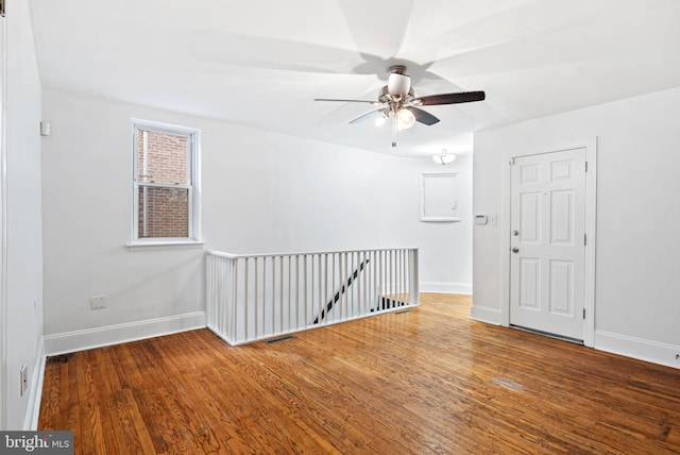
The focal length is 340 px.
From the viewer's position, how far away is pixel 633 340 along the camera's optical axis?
320 centimetres

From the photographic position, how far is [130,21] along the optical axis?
2.10m

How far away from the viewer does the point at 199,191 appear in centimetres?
399

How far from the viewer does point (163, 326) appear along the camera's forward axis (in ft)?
12.2

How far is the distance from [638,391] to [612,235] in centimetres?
149

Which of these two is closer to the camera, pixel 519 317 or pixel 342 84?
pixel 342 84

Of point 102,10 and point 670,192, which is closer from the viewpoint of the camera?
point 102,10

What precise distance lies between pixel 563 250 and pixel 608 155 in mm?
1039

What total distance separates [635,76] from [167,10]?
348cm

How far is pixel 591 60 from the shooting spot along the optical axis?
8.15ft

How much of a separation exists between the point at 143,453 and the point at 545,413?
2426 millimetres

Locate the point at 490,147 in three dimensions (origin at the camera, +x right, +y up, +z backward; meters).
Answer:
(1.91, 1.02, -4.33)

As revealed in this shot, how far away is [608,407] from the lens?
230cm

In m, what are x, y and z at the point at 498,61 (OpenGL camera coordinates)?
(1.16, 1.22, -2.50)

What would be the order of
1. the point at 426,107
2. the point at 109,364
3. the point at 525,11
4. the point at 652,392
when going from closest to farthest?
the point at 525,11
the point at 652,392
the point at 109,364
the point at 426,107

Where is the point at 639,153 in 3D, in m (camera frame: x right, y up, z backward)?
(2.80, 0.69, -3.19)

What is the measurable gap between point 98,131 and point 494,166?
444 cm

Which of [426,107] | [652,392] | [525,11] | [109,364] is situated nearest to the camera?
[525,11]

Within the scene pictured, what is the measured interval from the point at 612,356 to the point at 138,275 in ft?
15.6

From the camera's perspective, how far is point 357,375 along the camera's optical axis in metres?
2.75

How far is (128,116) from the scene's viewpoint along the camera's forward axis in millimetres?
3533

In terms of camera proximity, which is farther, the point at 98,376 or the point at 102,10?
the point at 98,376

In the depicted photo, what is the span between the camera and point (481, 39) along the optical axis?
2.21m
